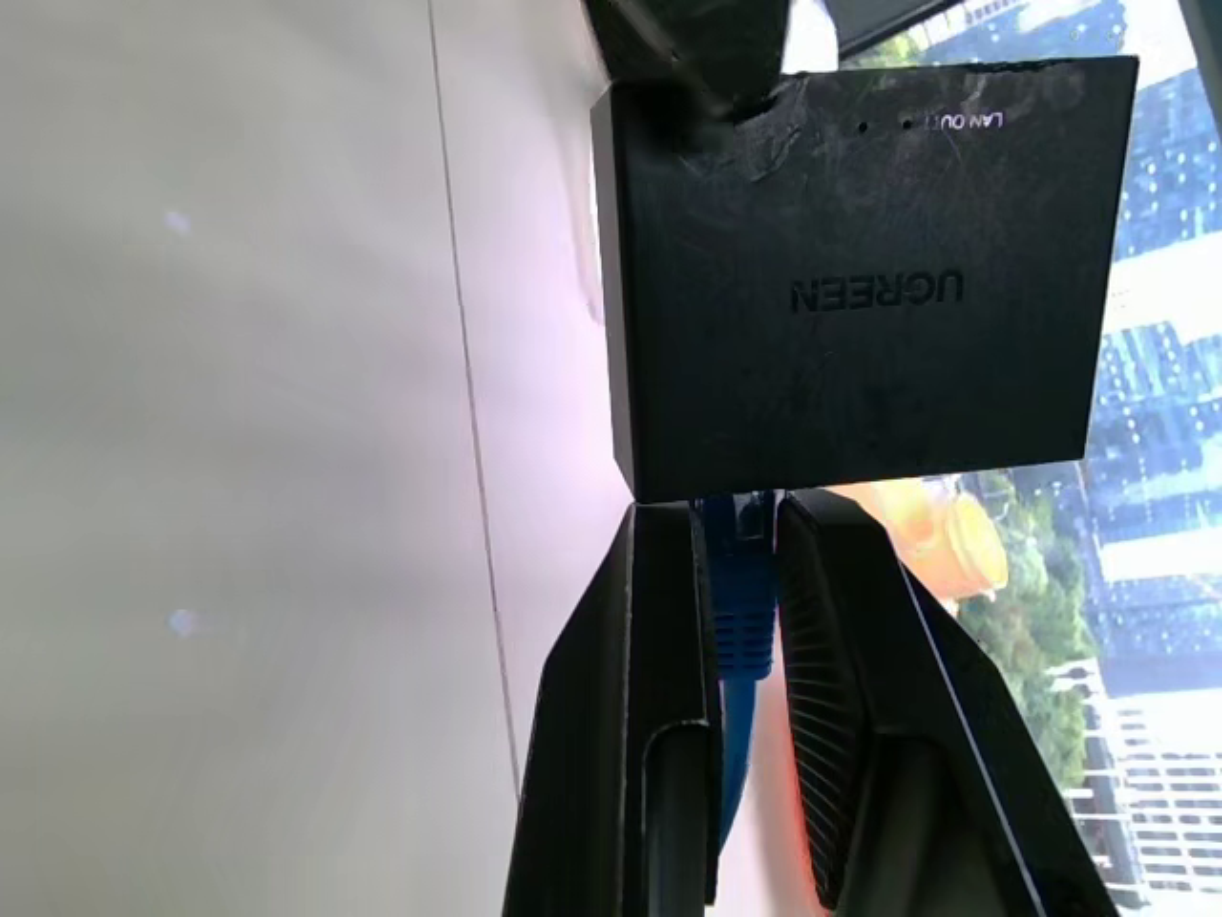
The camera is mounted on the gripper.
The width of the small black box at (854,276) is 2 inches.
